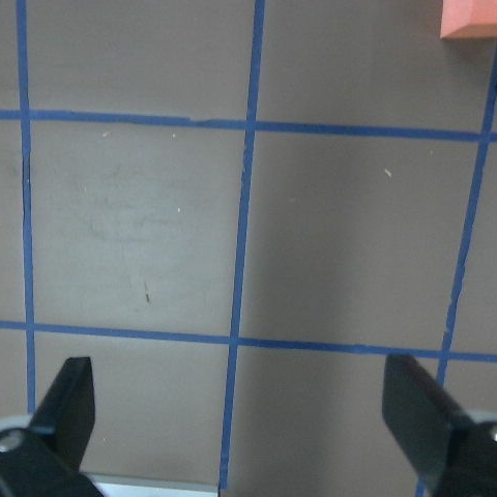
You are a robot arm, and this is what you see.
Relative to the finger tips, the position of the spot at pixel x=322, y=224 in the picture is higher.
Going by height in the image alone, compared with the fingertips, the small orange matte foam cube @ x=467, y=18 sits higher.
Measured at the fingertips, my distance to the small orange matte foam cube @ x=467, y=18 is 41.7 centimetres.
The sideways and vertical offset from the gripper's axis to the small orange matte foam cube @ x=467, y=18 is 21.3 centimetres right and 18.0 centimetres up.
